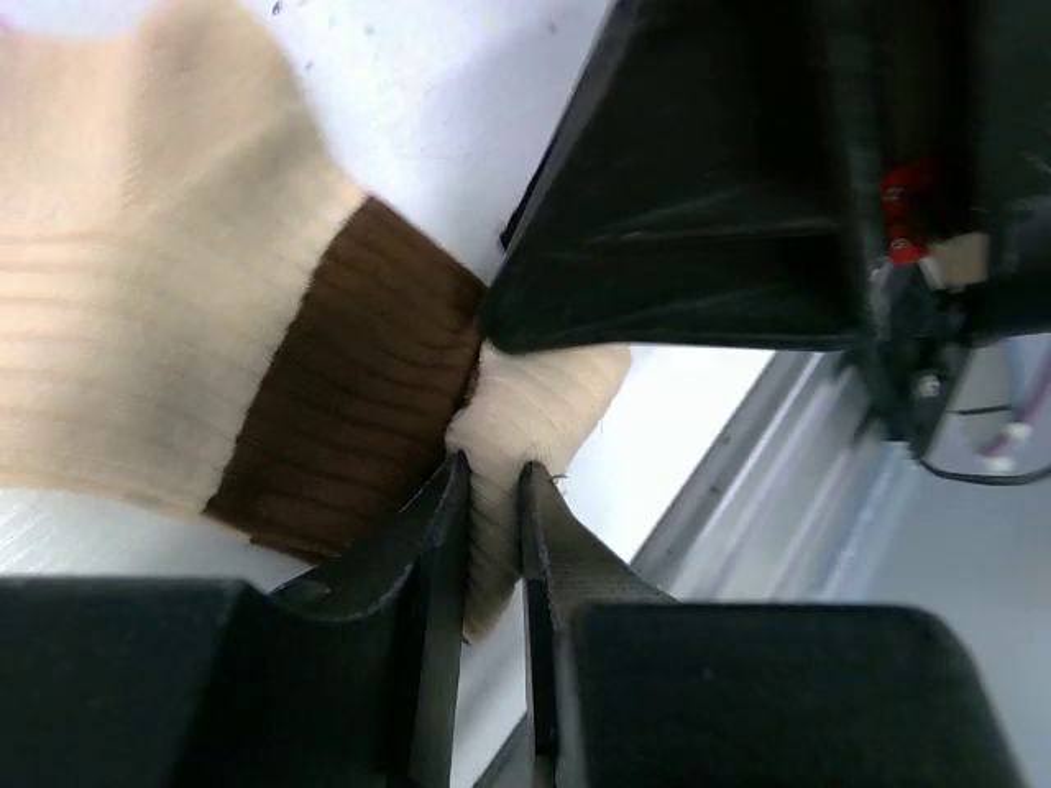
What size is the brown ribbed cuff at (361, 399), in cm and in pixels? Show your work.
Physical size ≈ 7.8 cm
Opposite edges: (287, 551), (437, 246)
Apparent size = √((437 - 287)² + (551 - 246)²) = 340 px
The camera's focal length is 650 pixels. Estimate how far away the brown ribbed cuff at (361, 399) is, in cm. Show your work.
Depth = focal length · physical size / apparent size = 650 · 7.8 / 340 = 14.9 cm
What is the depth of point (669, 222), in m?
0.113
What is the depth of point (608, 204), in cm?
11.5
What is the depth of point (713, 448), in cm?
22.3
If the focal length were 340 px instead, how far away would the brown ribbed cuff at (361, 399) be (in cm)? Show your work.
Depth = focal length · physical size / apparent size = 340 · 7.8 / 340 = 7.8 cm
